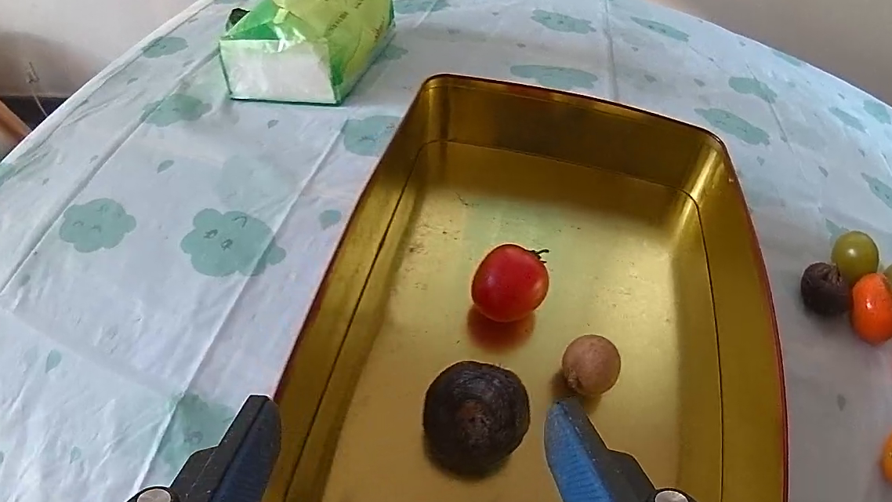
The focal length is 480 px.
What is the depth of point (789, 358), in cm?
19.5
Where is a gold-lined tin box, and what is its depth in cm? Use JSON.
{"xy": [754, 295], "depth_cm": 17.1}
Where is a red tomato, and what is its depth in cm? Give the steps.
Pixel: (509, 283)
Endpoints: (498, 323), (521, 246)
Span in the image = sqrt((521 - 498)^2 + (323 - 246)^2) = 80 px
Physical span ≈ 3.4 cm
Distance = focal length * physical span / span in the image = 480 * 3.4 / 80 = 20.4 cm
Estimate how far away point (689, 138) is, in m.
0.233
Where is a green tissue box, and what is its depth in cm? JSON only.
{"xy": [309, 40], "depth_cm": 28.8}
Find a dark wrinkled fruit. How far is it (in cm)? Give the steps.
Pixel: (476, 428)
Endpoints: (422, 420), (530, 420)
Span in the image = 530 - 422 = 108 px
Physical span ≈ 3.8 cm
Distance = focal length * physical span / span in the image = 480 * 3.8 / 108 = 16.9 cm
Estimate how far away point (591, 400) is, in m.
0.190
